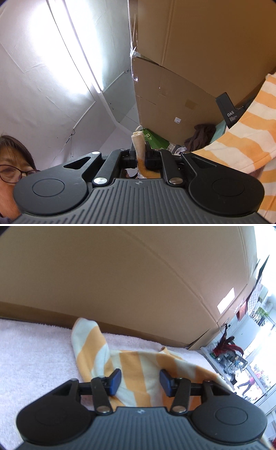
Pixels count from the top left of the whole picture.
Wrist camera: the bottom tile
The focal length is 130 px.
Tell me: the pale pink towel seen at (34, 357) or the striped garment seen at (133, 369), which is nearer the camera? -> the pale pink towel
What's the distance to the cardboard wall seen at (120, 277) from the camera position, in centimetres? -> 16 centimetres
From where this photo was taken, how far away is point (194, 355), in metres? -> 0.46 metres
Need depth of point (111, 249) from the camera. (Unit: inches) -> 5 inches
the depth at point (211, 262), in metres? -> 0.19 metres
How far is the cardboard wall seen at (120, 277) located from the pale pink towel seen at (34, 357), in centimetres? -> 15 centimetres
